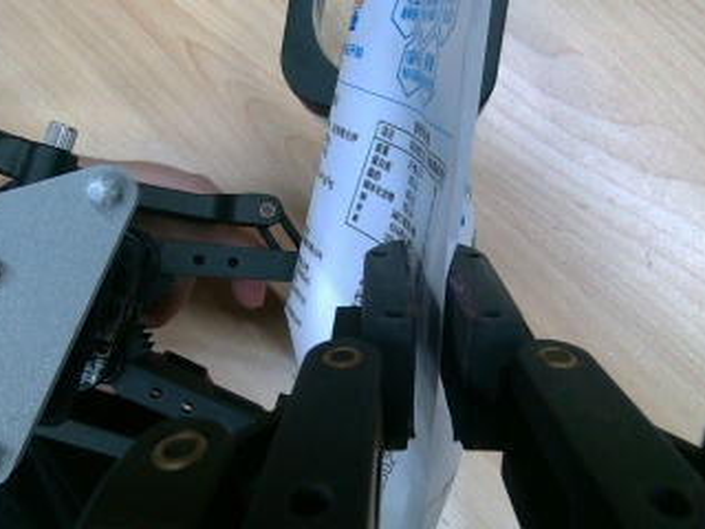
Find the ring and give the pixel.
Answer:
(300, 56)

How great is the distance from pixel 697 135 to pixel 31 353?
0.897 feet

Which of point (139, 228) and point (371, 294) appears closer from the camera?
point (371, 294)

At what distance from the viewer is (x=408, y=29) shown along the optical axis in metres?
0.100

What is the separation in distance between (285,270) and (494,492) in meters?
0.161

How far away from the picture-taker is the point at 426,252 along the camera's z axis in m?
0.098

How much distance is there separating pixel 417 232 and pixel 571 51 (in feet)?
0.597

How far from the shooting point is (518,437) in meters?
0.068

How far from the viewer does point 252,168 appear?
0.251 m

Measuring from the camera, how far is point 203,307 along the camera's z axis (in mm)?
254

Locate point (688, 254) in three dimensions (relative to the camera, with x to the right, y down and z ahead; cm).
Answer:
(16.1, -0.5, 21.9)

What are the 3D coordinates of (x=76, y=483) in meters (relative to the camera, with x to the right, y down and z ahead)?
(-0.142, 0.113, 0.254)

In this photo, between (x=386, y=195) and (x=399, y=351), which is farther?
(x=386, y=195)

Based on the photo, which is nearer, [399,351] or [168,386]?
[399,351]

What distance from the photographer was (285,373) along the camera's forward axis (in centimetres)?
24.7

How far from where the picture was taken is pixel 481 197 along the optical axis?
0.766 feet

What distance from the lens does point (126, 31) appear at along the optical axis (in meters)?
0.262

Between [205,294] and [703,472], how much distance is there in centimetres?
23.2
